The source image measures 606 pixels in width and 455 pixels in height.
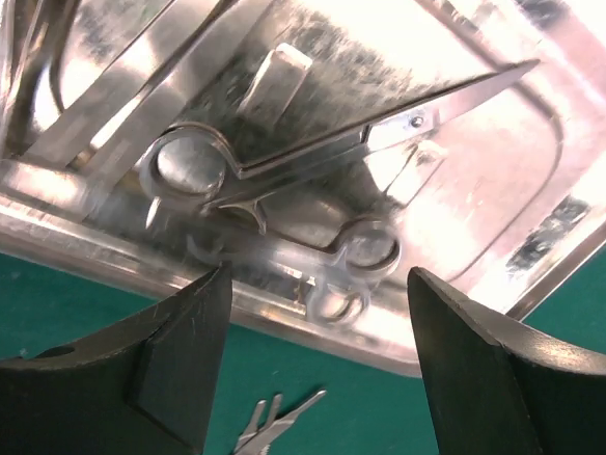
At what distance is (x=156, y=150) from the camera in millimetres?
131

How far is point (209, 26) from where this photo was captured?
11.4 centimetres

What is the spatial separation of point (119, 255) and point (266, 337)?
2.86 inches

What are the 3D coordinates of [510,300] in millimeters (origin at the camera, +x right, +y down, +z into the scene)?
(103, 36, 197)

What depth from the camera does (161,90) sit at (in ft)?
0.399

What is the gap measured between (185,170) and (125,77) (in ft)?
0.107

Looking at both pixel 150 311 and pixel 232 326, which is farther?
pixel 232 326

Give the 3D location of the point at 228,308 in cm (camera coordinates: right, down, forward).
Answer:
(-2.6, 2.8, 14.6)

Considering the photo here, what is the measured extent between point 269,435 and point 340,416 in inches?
1.65

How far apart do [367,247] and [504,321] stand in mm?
79

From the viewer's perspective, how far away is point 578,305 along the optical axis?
21.1cm

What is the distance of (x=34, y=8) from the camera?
0.348ft

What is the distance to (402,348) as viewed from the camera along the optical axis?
0.203m

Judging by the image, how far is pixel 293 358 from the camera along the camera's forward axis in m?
0.197

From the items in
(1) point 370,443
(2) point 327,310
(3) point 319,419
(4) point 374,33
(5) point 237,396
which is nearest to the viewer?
(4) point 374,33

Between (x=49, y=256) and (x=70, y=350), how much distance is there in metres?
0.082

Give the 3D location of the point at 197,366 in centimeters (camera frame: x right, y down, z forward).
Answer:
(-2.8, 3.7, 11.0)

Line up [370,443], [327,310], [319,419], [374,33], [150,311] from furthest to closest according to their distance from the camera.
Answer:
[370,443] → [319,419] → [327,310] → [374,33] → [150,311]

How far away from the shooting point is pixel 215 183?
0.140m

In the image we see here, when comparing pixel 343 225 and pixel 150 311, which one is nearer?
pixel 150 311

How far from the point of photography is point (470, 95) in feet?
0.449

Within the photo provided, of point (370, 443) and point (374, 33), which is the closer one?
point (374, 33)

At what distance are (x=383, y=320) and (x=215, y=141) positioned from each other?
0.372 ft
